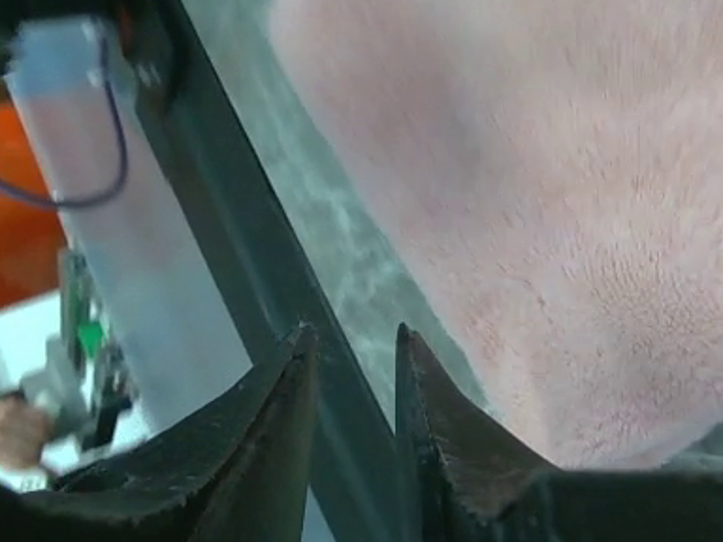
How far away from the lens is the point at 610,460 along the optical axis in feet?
0.679

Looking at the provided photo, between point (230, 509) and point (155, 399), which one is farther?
point (155, 399)

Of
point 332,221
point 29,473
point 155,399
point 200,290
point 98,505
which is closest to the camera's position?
point 98,505

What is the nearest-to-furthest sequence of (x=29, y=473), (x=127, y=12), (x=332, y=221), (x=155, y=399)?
(x=332, y=221) < (x=127, y=12) < (x=155, y=399) < (x=29, y=473)

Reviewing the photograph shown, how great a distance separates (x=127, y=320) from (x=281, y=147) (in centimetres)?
46.9

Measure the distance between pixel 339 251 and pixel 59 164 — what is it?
61.5 cm

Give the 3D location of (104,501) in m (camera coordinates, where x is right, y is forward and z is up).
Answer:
(-0.023, 0.066, -0.020)

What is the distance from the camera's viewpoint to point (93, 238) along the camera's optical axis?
2.587 ft

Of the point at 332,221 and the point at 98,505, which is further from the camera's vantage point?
the point at 332,221

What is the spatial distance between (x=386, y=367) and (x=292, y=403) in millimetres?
201

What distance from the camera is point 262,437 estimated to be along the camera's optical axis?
98 millimetres

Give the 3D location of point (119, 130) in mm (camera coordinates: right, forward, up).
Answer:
(-187, 572, 108)

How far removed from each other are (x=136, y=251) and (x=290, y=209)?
0.318 m

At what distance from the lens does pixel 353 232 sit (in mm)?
316

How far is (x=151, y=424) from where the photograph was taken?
0.808 meters

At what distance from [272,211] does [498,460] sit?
1.003 feet

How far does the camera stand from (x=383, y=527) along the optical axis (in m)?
0.367

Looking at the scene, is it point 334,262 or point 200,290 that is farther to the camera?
point 200,290

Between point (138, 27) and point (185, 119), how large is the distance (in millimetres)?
65

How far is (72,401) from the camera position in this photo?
3.416ft

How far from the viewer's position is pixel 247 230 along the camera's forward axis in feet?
1.336

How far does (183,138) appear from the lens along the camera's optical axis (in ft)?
1.464

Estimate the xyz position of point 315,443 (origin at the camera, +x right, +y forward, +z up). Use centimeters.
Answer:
(-2.5, 40.9, -9.4)
